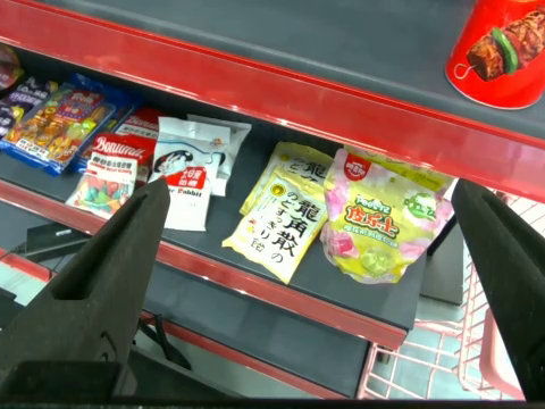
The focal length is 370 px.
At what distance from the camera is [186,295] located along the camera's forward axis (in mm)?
1028

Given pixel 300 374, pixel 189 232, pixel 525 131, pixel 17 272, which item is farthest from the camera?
pixel 17 272

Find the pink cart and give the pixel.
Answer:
(452, 364)

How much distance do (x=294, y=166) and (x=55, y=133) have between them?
48.4 centimetres

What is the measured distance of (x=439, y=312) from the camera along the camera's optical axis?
114.3 cm

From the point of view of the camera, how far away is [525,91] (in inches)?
8.84

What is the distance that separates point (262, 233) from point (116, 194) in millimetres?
284

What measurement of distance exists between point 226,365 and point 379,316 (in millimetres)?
587

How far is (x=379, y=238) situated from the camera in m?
0.54

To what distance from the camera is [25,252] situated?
1.16 m

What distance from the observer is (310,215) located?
0.66m

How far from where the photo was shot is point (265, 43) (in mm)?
269

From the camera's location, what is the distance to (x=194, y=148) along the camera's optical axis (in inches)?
27.76

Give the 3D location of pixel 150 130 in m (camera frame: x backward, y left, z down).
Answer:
(-0.754, 0.245, -0.150)

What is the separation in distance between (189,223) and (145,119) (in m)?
0.27

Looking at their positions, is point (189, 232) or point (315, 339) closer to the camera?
point (189, 232)

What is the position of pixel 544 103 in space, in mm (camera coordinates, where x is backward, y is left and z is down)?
(-240, -180, -67)

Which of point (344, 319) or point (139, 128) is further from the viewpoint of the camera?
point (139, 128)
